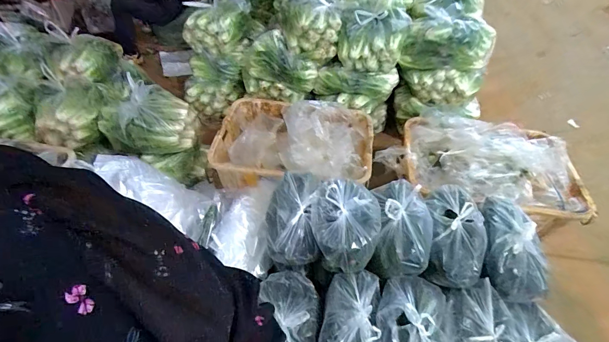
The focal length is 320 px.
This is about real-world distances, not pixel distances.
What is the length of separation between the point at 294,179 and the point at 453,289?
0.597 metres

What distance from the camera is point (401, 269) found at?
959mm

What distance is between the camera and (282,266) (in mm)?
1044

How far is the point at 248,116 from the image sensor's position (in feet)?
5.242

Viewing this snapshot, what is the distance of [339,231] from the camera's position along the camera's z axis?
0.918m

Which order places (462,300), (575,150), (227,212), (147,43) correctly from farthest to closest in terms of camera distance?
(147,43) → (575,150) → (227,212) → (462,300)

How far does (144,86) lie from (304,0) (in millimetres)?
896

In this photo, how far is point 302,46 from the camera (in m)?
1.599

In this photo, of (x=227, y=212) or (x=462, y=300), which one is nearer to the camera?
(x=462, y=300)

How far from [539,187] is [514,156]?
0.170 metres

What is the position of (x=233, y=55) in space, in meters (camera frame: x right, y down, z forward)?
(-0.417, -0.677, 1.853)

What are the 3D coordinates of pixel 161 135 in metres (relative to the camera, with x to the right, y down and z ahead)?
(-0.595, -0.146, 1.315)

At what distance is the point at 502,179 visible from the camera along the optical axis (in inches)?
49.09

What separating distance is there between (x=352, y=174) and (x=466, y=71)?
2.894 feet

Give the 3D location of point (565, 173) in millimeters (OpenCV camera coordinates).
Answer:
(1053, 12, 1274)

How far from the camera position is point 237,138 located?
1524 millimetres

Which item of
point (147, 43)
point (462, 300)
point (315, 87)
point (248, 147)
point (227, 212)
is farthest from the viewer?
point (147, 43)

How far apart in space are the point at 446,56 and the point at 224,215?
1.325 m

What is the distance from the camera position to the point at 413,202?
40.67 inches

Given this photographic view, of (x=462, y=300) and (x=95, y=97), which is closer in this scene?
(x=462, y=300)

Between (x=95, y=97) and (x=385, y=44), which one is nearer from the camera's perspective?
(x=95, y=97)

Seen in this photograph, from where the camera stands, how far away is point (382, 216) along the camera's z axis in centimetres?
100.6

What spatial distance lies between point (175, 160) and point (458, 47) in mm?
1454
